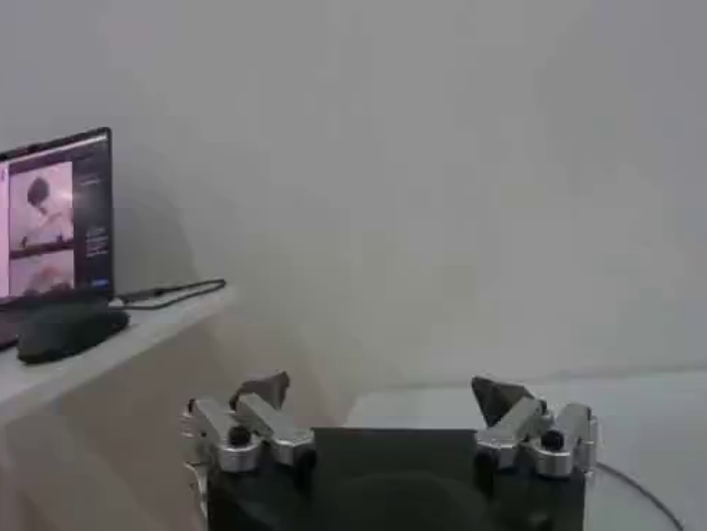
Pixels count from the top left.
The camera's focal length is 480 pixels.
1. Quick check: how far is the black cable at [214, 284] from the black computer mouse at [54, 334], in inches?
10.5
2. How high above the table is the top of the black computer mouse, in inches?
9.9
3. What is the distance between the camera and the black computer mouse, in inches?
16.2
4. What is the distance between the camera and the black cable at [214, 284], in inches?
26.3
